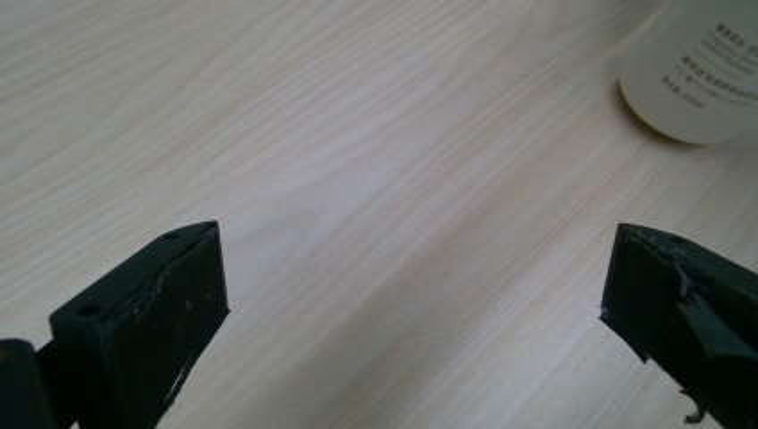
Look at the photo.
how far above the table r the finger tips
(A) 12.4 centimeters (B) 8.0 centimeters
(B)
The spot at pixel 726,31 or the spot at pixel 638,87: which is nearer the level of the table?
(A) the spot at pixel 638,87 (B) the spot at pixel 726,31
(A)
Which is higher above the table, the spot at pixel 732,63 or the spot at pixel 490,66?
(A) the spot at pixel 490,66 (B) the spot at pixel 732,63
(B)
